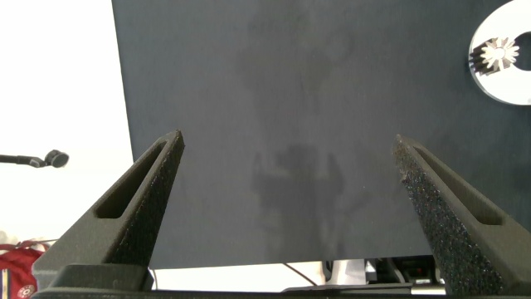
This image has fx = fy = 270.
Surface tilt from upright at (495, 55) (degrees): 85°
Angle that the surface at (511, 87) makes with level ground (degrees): 2°
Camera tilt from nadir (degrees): 7°
